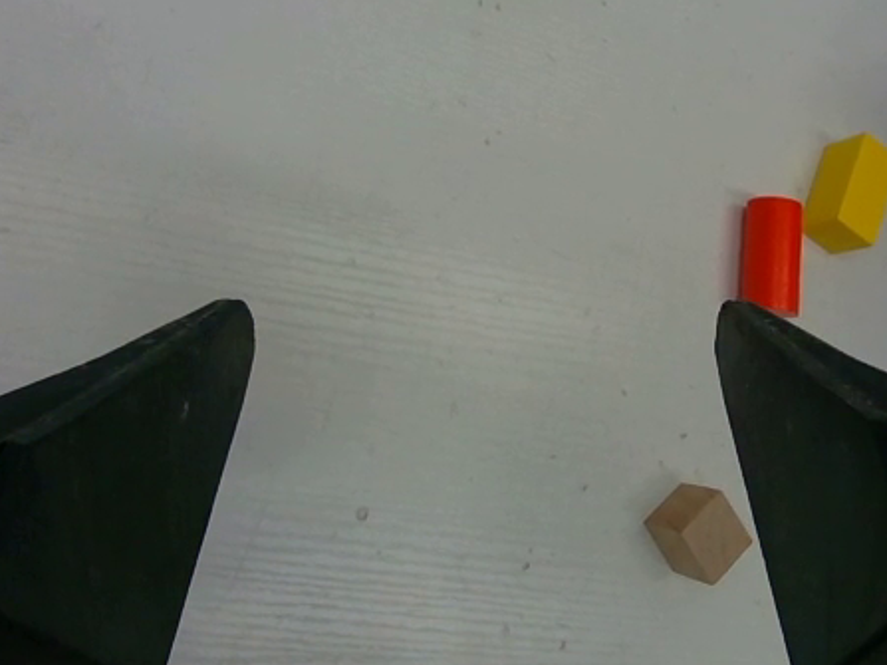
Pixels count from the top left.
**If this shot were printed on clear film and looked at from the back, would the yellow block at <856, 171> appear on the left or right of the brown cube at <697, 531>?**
left

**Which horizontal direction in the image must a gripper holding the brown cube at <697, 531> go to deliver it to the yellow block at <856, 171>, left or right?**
right

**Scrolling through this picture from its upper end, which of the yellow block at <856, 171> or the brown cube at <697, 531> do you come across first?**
the yellow block

